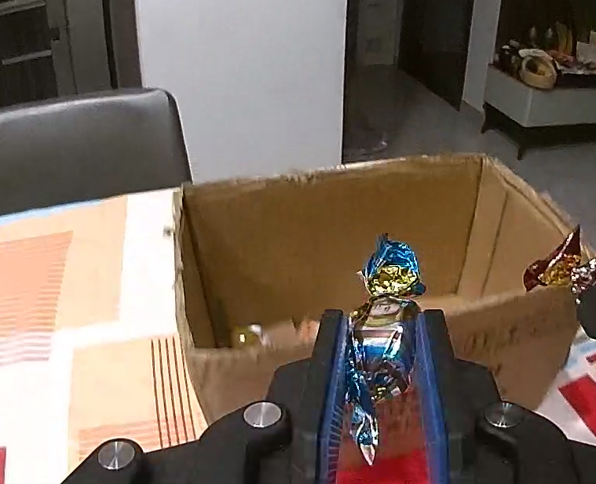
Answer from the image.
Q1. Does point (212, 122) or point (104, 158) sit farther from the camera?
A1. Point (212, 122)

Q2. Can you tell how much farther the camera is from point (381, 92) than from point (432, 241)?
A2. 259 cm

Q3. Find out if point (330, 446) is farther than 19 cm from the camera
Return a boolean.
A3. False

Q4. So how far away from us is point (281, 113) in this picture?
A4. 140 cm

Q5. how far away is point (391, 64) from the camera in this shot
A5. 344 cm

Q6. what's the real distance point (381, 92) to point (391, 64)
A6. 63 cm

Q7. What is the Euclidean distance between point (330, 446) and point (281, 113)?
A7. 139 cm

